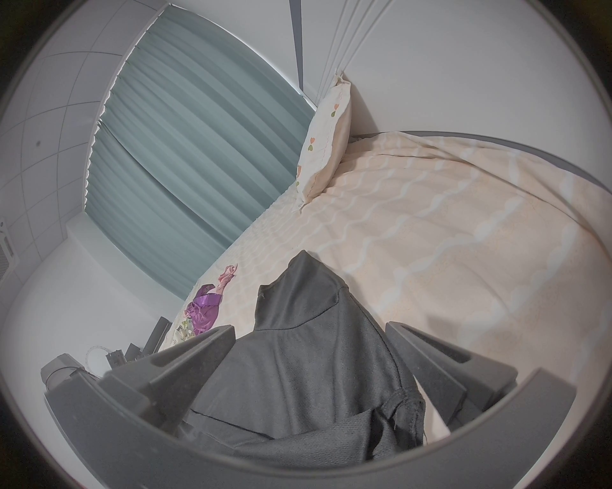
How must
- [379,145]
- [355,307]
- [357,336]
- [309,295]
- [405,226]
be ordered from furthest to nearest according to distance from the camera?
[379,145] > [309,295] > [405,226] > [355,307] > [357,336]

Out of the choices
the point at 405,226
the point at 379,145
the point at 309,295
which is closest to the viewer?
the point at 405,226

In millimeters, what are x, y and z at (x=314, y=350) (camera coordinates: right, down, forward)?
(11, 116, 161)

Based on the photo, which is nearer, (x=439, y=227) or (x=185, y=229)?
(x=439, y=227)

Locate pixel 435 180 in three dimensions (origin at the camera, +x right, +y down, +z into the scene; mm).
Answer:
(205, -100, 205)

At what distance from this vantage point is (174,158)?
1254 mm

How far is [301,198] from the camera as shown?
538mm

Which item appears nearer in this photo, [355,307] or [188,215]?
[355,307]

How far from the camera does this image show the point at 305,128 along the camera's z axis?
1.250m

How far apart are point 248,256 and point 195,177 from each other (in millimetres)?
1331

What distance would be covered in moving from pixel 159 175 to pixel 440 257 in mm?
2185

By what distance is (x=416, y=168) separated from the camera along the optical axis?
25.8 cm

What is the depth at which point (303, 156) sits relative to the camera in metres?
0.528

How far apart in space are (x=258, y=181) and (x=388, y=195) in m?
1.422

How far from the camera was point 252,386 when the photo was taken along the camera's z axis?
166mm

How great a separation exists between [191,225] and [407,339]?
2.058 metres

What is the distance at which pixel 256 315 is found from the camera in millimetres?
277

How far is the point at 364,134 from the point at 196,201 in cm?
168.9

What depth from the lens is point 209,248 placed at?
178.6 centimetres

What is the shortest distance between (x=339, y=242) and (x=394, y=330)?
0.209 m

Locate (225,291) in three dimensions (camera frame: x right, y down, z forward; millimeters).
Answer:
(-300, 179, 579)

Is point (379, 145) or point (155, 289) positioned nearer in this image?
point (379, 145)

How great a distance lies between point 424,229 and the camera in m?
0.168
